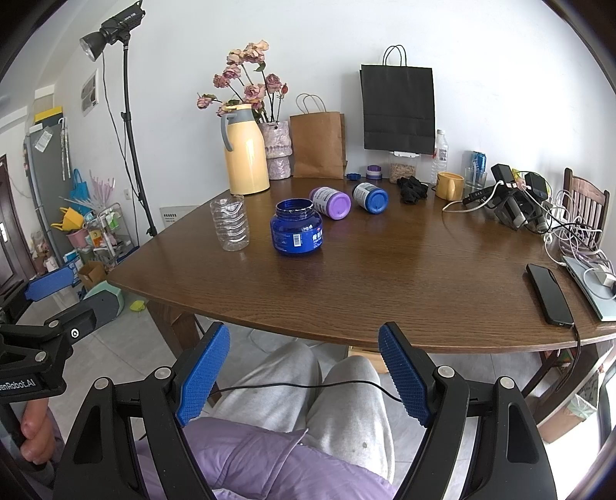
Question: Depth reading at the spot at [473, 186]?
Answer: It's roughly 62.7 cm from the lens.

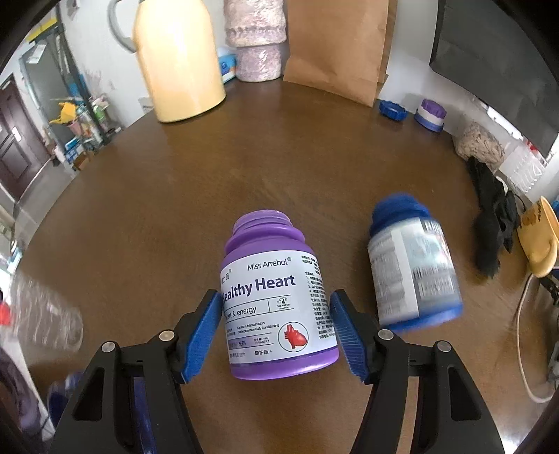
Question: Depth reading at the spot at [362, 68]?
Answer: It's roughly 26.8 cm from the lens.

